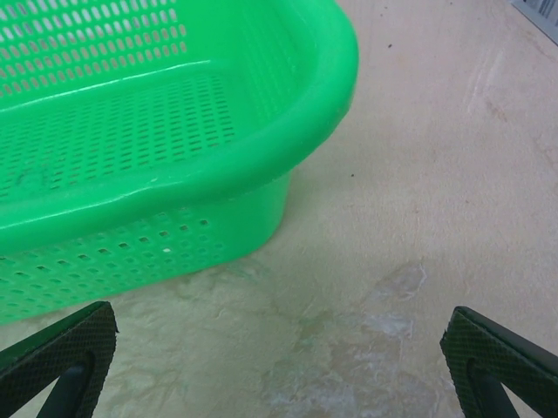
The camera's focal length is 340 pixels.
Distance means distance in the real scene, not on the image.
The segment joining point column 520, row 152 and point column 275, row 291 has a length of 0.16 m.
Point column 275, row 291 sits 0.16 m from the camera.
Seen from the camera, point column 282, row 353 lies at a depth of 0.15 m.
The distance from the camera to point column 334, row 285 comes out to 0.16 m.
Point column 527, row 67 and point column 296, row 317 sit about 0.25 m from each other.
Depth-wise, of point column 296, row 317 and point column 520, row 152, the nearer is point column 296, row 317.
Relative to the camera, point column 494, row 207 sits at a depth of 0.18 m.
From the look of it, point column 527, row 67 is 0.25 m from the camera.
